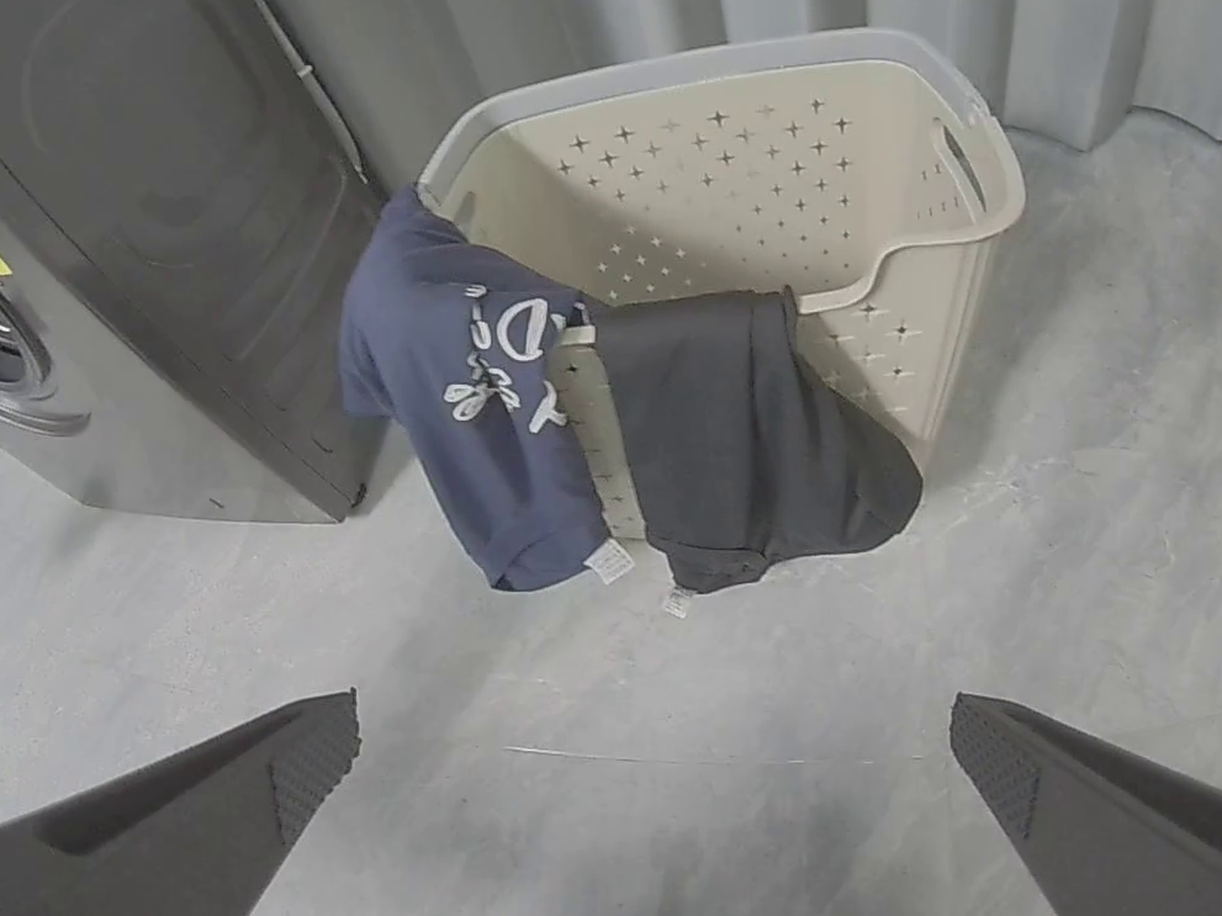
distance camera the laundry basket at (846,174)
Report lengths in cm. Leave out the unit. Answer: 53.5
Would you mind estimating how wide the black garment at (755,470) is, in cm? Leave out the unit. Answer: 13.8
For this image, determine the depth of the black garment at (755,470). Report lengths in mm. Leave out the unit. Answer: 390
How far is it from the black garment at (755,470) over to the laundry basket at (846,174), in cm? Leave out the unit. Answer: 29.9
